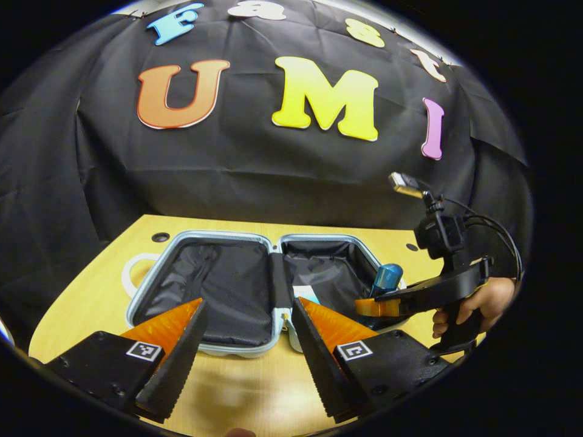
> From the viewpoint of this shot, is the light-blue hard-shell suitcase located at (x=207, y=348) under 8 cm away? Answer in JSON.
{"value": false}
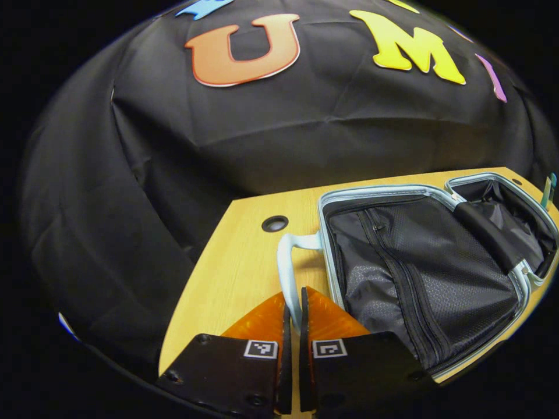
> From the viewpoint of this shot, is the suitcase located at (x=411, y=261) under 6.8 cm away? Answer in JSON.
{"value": false}
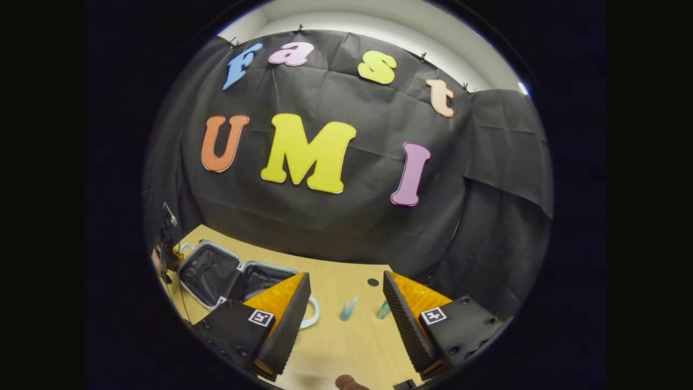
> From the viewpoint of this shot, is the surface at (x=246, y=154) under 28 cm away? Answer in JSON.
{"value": false}
